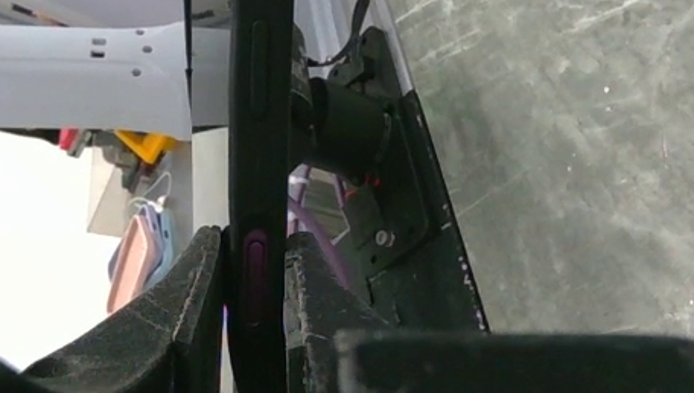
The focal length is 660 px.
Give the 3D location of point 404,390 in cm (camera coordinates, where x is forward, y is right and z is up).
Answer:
(3.3, 0.3, -0.9)

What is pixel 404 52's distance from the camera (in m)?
0.51

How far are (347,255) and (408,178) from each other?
0.08 m

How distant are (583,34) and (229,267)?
30.6 centimetres

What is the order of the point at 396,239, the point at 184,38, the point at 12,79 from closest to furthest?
the point at 12,79 → the point at 184,38 → the point at 396,239

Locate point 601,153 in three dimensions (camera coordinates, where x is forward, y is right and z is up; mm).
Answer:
(345, 128, 22)

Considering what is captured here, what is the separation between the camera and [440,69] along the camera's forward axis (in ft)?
1.53

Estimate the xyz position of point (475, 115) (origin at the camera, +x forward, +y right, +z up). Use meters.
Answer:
(0.427, 0.081, 0.052)

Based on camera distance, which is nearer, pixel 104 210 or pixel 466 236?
pixel 466 236

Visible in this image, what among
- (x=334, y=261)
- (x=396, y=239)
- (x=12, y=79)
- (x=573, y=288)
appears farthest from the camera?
(x=334, y=261)

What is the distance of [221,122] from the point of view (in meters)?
0.41

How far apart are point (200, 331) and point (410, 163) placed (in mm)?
371

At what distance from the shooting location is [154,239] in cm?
75.1

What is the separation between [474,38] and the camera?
444 millimetres

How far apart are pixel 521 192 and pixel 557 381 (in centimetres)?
35.9

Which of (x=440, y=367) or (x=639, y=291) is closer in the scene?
(x=440, y=367)

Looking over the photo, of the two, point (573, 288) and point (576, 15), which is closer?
point (573, 288)

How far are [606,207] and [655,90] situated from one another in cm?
6.1

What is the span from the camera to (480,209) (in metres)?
0.41

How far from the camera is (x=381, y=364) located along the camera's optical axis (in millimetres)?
34

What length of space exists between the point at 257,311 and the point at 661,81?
27.2 cm

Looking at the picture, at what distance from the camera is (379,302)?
1.497ft

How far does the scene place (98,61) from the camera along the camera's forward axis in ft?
1.24
